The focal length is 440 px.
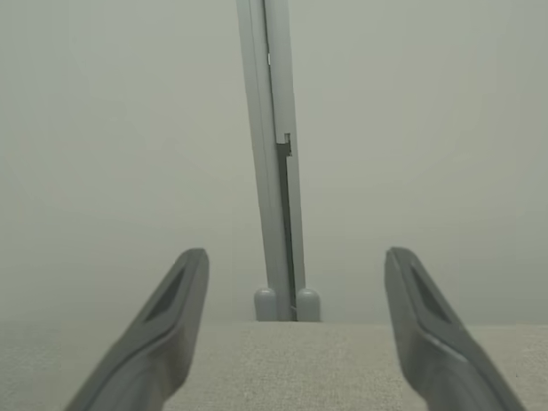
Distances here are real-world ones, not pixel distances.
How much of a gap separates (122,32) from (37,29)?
137 millimetres

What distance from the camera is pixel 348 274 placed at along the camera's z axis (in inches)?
28.39

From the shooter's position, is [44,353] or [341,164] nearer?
[44,353]

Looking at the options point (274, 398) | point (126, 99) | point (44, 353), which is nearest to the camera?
point (274, 398)

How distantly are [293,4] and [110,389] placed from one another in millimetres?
621

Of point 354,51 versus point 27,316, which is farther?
point 27,316

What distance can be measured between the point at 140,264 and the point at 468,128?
0.580 m

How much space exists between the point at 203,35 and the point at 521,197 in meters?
0.518

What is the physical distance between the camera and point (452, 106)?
1.991ft

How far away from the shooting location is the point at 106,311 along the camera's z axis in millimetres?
827

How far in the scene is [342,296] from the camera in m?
0.737

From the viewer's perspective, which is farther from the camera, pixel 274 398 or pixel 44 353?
pixel 44 353

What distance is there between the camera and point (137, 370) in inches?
2.84

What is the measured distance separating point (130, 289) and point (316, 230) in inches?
14.38

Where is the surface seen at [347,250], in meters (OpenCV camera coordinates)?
(0.119, 0.074, 0.707)

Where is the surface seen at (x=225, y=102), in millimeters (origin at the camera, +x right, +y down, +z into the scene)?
(-74, -155, 669)

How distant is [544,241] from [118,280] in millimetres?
714

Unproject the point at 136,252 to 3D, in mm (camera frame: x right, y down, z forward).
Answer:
(-243, 84, 779)

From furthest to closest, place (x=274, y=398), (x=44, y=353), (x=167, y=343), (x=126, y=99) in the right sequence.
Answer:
(x=126, y=99) > (x=44, y=353) > (x=274, y=398) > (x=167, y=343)

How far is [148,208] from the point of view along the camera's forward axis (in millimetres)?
747

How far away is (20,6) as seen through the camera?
67.4cm

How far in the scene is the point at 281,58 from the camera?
63.5 cm

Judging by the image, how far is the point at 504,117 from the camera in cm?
59.8
